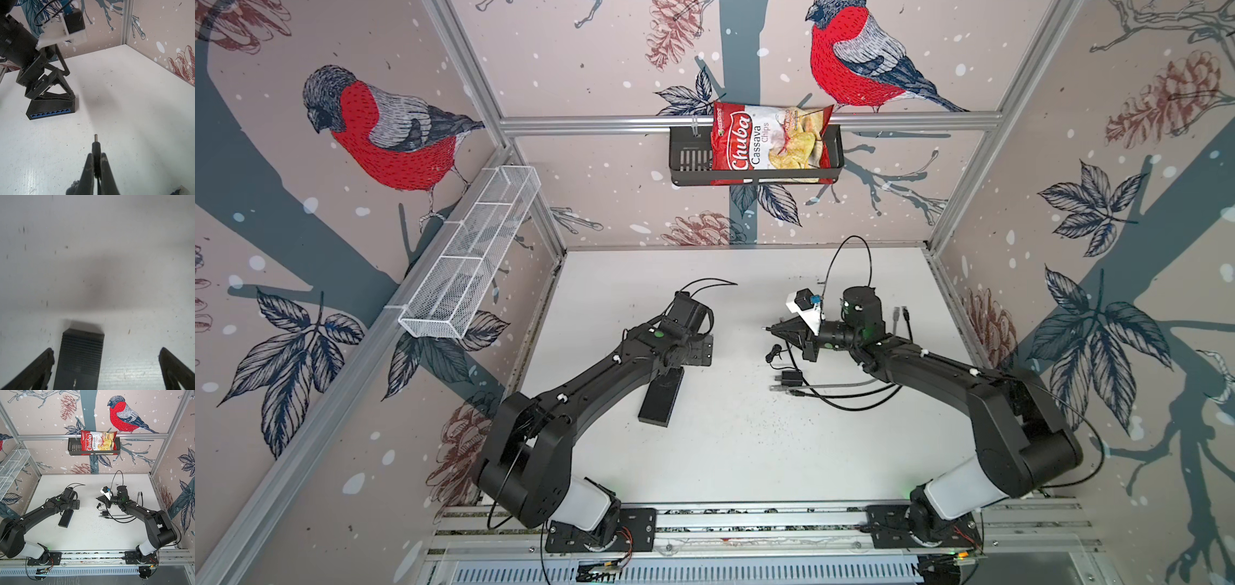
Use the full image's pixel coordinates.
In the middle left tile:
**How far is the switch at 81,352 laterally from where the fingertips are?**
left 1.3in

**How far does the camera sit from the switch at 81,352?**
about 6.5in

